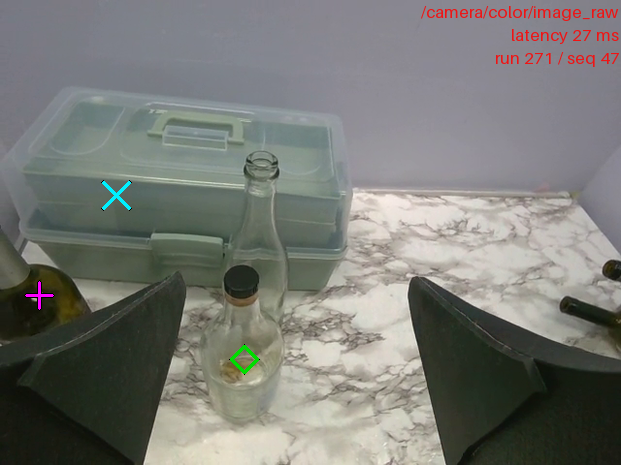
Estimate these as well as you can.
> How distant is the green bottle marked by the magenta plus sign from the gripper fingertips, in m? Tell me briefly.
roughly 0.291 m
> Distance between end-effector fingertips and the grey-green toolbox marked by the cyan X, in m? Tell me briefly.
Something like 0.382 m.
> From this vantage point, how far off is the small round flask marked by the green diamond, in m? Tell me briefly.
0.370 m or so.
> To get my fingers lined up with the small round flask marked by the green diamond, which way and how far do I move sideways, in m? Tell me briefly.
0.061 m left, approximately.
